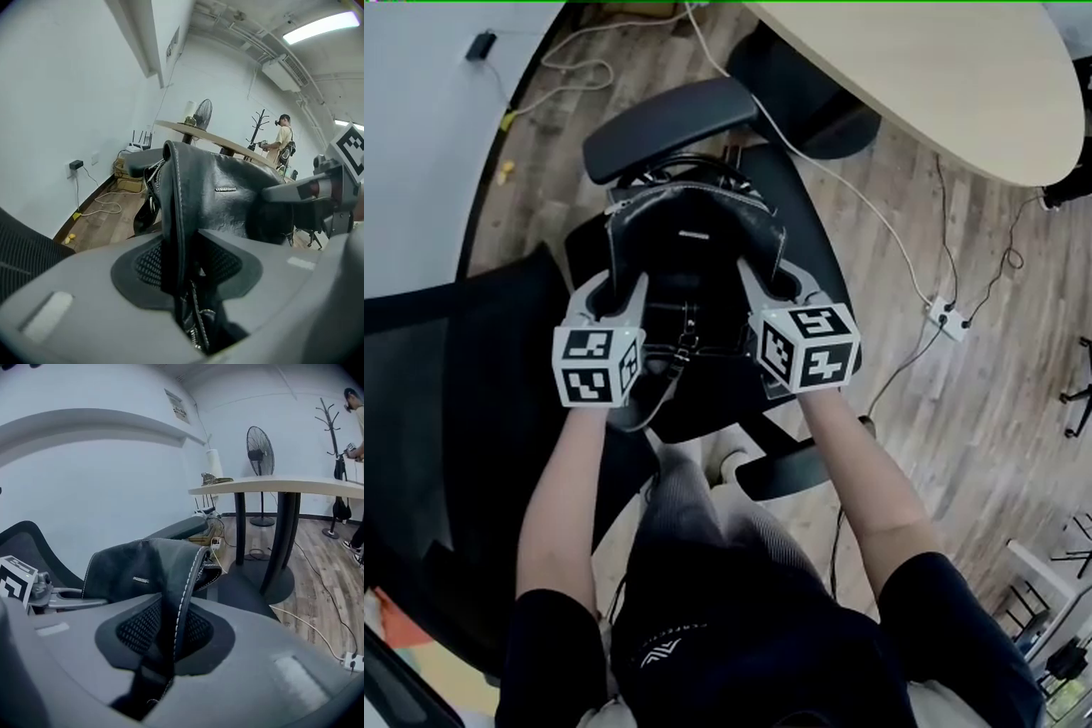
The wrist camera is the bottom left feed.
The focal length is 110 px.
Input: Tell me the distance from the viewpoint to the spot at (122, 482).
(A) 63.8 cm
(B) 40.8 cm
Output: A
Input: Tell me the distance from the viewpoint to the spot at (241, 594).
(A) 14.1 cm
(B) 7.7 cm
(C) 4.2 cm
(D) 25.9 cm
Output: D
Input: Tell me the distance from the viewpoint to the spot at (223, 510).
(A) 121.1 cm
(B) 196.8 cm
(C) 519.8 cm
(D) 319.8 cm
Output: B
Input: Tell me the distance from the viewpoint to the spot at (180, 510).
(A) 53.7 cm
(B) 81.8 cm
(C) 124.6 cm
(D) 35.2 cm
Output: C
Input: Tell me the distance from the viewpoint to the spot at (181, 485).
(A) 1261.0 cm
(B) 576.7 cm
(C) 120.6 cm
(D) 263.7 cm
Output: C
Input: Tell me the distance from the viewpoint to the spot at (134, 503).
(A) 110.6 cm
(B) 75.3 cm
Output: B
